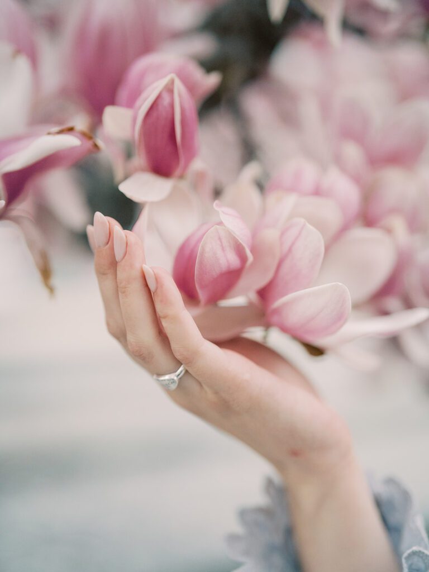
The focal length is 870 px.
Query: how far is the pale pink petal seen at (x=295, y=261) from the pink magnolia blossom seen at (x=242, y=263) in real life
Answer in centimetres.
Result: 2.6cm
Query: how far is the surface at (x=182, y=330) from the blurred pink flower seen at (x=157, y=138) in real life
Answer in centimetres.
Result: 10.0cm
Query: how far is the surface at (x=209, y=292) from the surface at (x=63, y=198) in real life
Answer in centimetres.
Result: 17.1cm
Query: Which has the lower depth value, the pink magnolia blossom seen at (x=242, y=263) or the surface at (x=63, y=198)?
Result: the pink magnolia blossom seen at (x=242, y=263)
